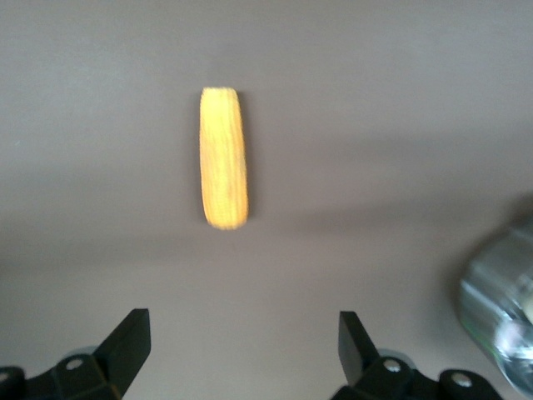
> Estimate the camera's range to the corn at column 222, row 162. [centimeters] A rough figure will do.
~34 centimeters
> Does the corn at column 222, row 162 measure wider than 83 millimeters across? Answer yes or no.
no
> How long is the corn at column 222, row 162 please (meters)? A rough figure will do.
~0.15 meters
